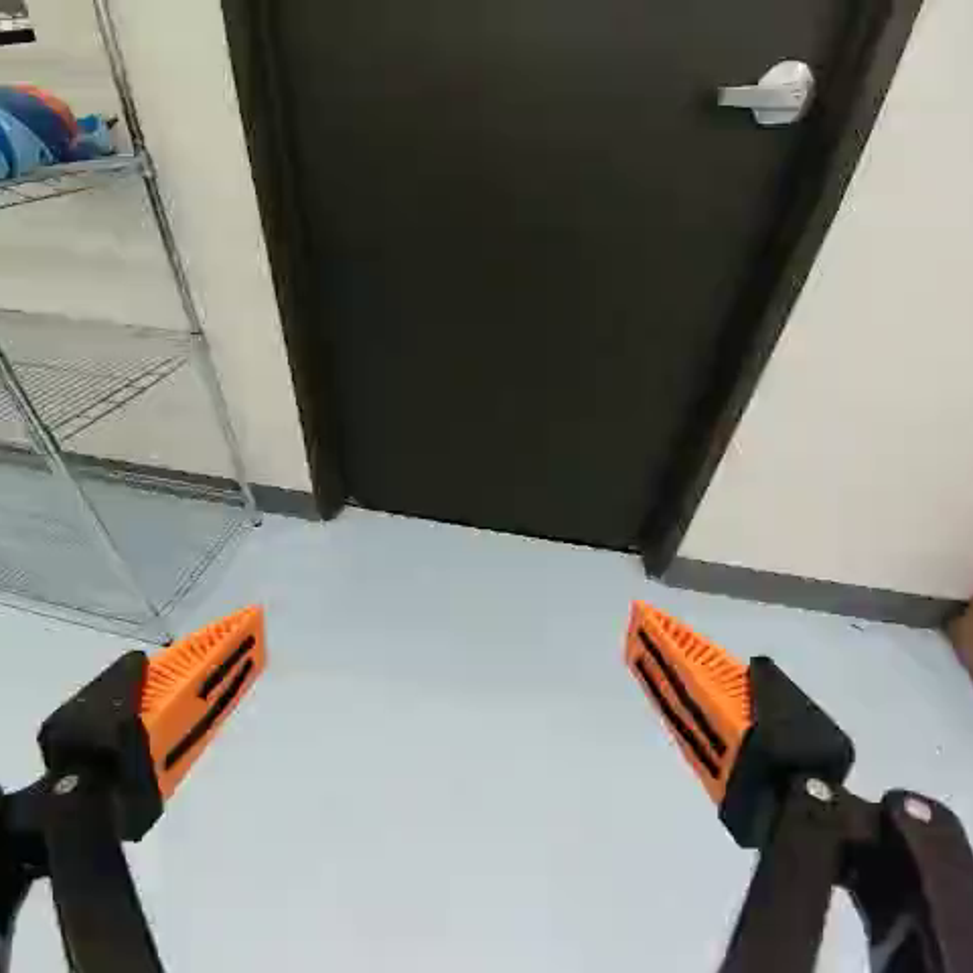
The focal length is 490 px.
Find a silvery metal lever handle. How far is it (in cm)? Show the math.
Position in the image: (779, 100)
Edges: (761, 77), (781, 124)
Size in the image = sqrt((781 - 761)**2 + (124 - 77)**2) = 51 px
True size ~ 7.2 cm
Distance from the camera = focal length * true size / size in the image = 490 * 7.2 / 51 = 69.2 cm
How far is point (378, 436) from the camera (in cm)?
128.9
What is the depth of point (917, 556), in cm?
107.8
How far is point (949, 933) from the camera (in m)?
0.076
